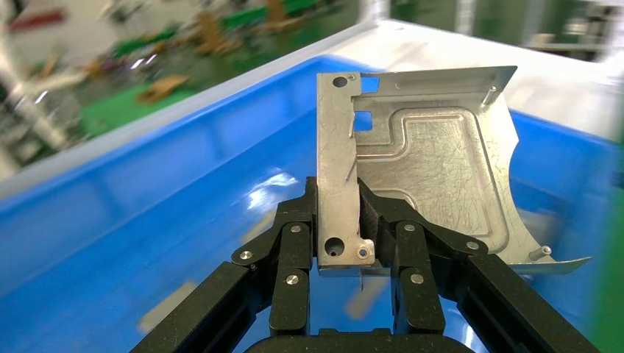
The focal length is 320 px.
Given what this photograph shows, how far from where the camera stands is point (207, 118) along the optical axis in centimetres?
48.1
